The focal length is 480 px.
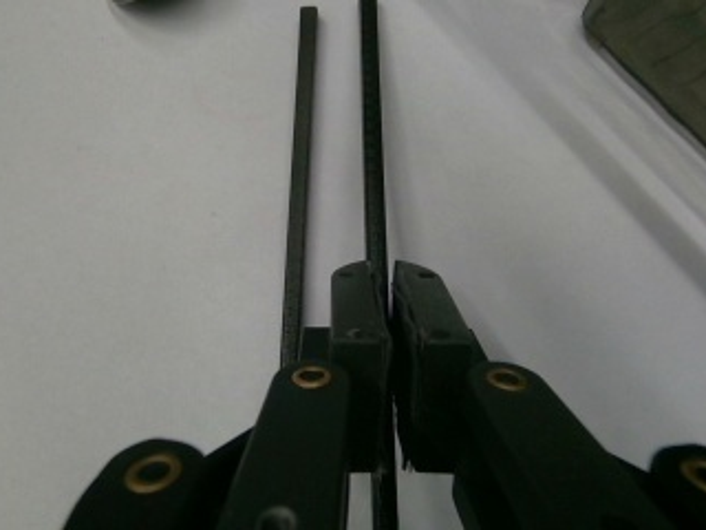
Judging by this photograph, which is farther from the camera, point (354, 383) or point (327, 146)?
point (327, 146)

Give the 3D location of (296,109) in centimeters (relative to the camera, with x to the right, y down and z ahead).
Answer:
(-1.8, -5.0, 15.4)

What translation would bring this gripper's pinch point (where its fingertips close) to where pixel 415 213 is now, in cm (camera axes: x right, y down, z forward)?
(1.4, -2.2, 2.8)

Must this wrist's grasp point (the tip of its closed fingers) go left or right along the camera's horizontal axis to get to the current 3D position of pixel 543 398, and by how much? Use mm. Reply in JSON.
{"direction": "right", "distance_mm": 22}

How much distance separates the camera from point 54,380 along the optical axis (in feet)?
0.414

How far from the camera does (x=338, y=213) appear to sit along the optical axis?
14.2 centimetres

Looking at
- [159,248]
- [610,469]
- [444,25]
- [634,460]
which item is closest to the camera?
[610,469]

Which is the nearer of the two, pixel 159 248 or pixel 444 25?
pixel 159 248

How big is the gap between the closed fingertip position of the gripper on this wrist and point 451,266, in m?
0.032

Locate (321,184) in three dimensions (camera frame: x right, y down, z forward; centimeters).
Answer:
(-1.0, -2.4, 14.5)

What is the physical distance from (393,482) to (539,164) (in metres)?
0.102

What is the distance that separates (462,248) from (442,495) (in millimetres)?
65

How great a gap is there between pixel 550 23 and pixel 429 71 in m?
0.046

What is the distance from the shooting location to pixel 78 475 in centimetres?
11.7

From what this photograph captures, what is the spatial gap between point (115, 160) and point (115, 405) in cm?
7.8

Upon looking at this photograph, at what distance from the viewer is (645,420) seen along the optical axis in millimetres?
118

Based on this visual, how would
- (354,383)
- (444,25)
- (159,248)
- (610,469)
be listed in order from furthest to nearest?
(444,25) → (159,248) → (354,383) → (610,469)

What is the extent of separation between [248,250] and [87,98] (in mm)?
85

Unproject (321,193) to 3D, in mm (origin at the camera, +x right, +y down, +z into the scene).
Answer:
(-10, -22, 144)

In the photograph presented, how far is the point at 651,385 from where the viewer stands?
121 millimetres

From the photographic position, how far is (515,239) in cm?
13.7

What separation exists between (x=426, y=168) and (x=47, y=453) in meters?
0.130

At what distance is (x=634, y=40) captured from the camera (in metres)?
0.143

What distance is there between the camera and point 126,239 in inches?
5.56

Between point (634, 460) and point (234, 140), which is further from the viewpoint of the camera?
point (234, 140)

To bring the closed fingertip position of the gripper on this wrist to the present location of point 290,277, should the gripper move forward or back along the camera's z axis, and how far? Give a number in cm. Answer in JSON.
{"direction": "forward", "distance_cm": 2.1}

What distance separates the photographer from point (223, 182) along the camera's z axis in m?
0.147
